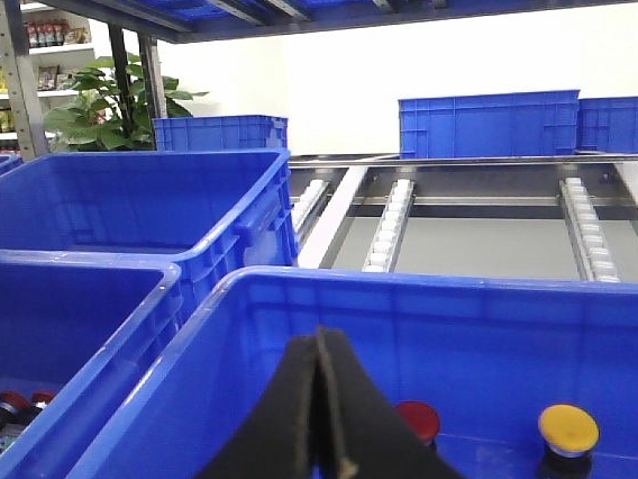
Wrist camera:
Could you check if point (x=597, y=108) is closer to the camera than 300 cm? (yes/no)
yes

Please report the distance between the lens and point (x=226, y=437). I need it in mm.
460

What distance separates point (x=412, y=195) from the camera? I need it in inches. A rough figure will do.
42

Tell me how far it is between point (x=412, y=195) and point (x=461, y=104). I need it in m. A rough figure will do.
0.47

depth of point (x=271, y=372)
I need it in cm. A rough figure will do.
52

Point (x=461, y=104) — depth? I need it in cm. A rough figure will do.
141

